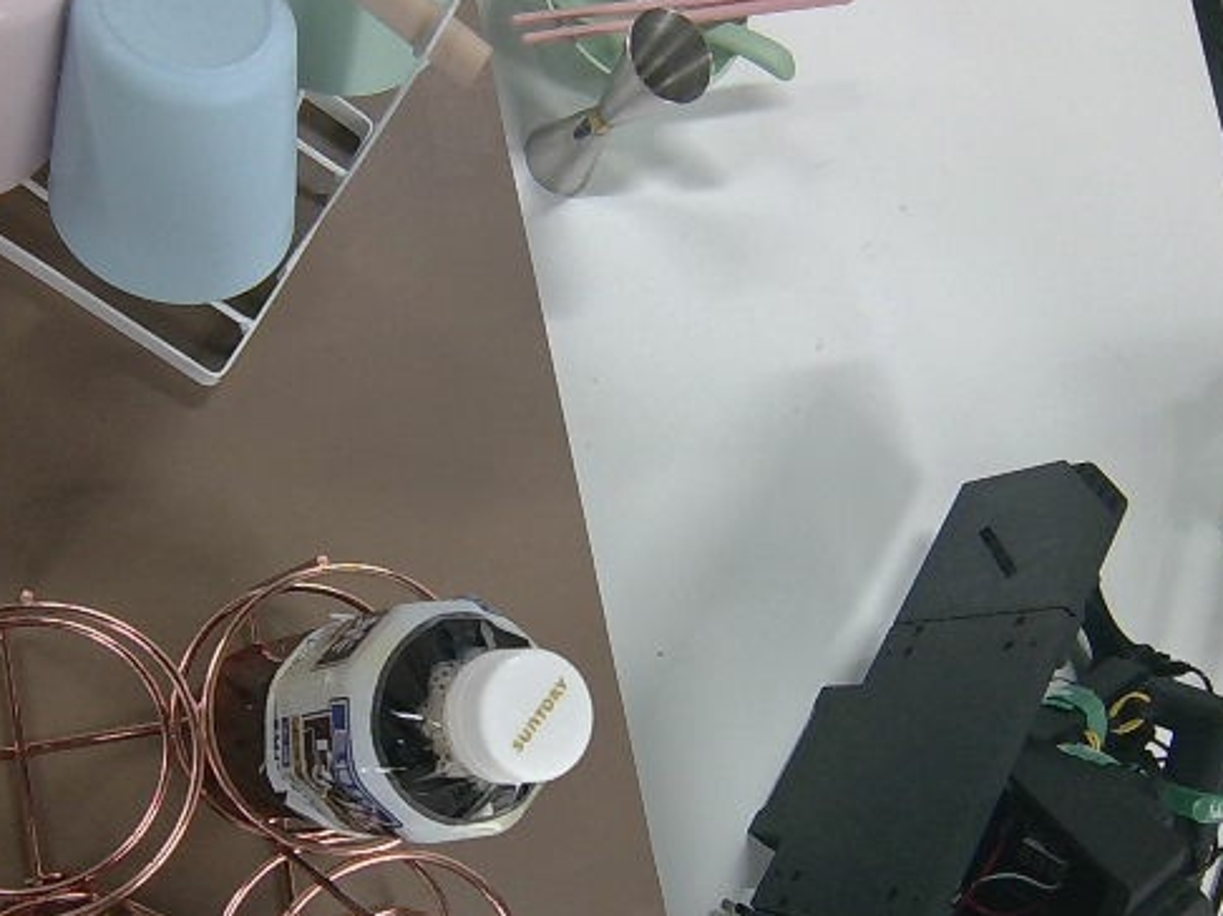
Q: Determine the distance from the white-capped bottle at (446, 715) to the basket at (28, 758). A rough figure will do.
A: About 21 centimetres.
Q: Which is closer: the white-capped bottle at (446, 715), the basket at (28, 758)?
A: The white-capped bottle.
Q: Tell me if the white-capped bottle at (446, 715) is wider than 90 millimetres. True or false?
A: False.
